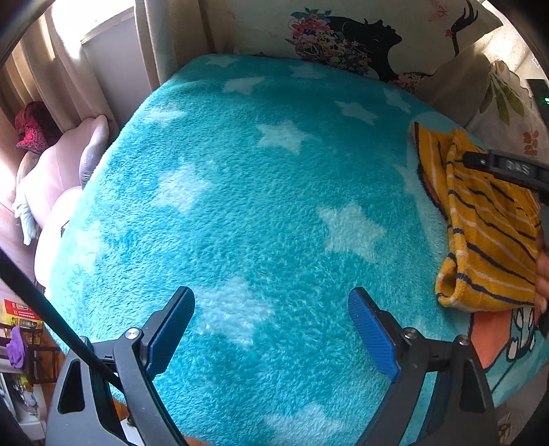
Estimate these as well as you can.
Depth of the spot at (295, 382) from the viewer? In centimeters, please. 11.6
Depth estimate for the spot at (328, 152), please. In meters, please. 0.187
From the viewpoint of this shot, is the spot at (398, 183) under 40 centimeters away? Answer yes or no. Yes.
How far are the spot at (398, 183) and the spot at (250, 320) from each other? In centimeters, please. 18.3
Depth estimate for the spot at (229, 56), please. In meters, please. 0.267
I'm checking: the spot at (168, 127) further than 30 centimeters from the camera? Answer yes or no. No.
